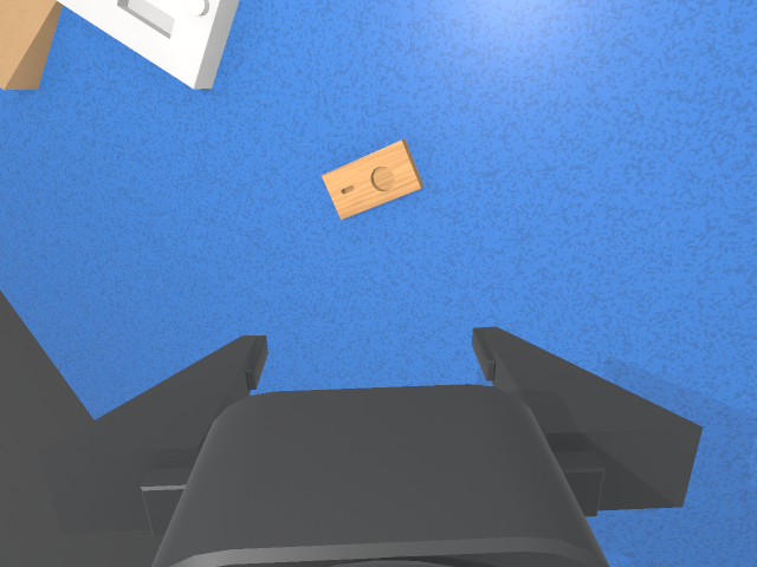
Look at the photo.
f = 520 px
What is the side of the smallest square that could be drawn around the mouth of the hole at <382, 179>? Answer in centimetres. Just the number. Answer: 2.1
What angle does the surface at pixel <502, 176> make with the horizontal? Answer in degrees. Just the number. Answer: 0
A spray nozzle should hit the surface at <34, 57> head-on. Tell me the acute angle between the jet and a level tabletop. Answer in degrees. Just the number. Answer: 0
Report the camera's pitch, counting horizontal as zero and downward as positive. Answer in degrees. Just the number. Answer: 61
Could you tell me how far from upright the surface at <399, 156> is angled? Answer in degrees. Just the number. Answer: 89
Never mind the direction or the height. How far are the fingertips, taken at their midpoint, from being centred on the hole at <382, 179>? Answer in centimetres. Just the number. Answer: 9.4
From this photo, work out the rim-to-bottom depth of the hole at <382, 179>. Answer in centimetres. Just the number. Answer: 0.7
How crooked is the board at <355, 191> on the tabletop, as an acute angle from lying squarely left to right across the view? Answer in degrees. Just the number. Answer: 25
